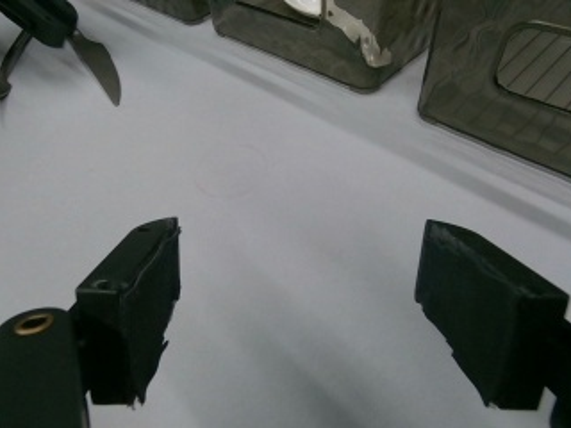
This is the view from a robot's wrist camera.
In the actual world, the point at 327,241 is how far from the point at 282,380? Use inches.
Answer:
about 2.4 inches
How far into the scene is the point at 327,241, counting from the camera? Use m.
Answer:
about 0.173 metres
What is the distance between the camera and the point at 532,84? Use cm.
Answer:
about 17.9 centimetres
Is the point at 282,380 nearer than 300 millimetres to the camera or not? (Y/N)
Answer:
Y
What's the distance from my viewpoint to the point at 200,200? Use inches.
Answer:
about 7.7 inches
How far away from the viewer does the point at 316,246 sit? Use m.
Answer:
about 0.172 metres
